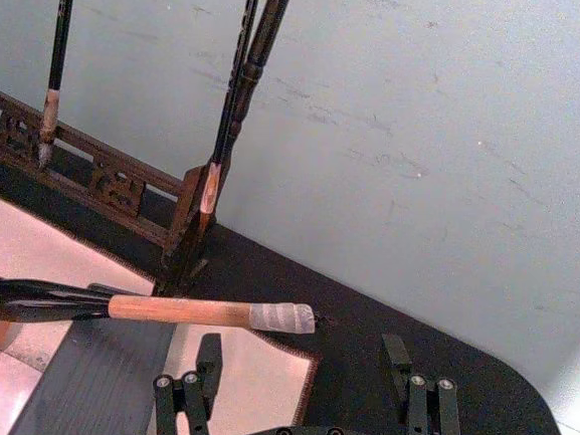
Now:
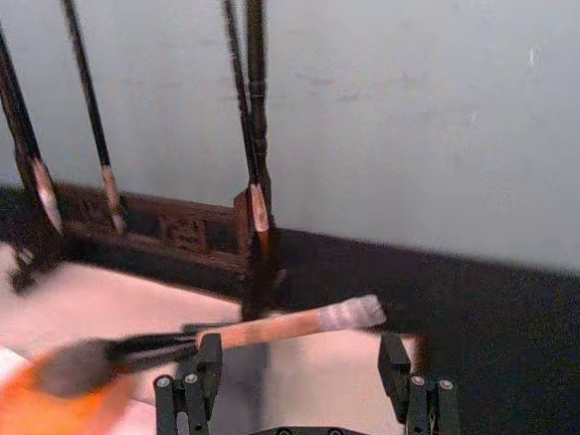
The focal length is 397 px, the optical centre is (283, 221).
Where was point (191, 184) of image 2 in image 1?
[129, 143]
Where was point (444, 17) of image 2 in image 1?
[424, 80]
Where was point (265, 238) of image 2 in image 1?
[205, 221]
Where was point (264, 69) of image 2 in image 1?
[267, 57]
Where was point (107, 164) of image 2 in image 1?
[55, 88]
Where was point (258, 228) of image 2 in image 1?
[202, 209]
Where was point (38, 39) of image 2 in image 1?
out of view
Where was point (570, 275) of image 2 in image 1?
[449, 337]
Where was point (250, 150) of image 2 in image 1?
[224, 128]
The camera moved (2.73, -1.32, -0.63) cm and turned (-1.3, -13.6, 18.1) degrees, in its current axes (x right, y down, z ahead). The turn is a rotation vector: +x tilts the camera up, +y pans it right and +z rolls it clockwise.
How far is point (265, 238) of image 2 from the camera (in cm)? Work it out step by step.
Match in image 1: (205, 221)
Lens distortion: small
Corrected for the turn = (205, 221) rotated by (1.3, 13.6, -18.1) degrees = (301, 221)
Disparity in x = 301 - 265 = 36 px
Pixels from centre = 301 - 283 = 18 px
Depth = (focal length * move right - pixels from centre * move ahead) / disparity = (397 * 2.73 - 18 * (-0.63)) / 36 = (1083.81 - (-11.34)) / 36 = 1095.15 / 36 = 30.4 cm
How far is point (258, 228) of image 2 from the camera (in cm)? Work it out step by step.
Match in image 1: (202, 209)
Lens distortion: small
Corrected for the turn = (202, 209) rotated by (1.3, 13.6, -18.1) degrees = (295, 211)
Disparity in x = 295 - 258 = 37 px
Pixels from centre = 295 - 283 = 12 px
Depth = (focal length * move right - pixels from centre * move ahead) / disparity = (397 * 2.73 - 12 * (-0.63)) / 37 = (1083.81 - (-7.56)) / 37 = 1091.37 / 37 = 29.5 cm
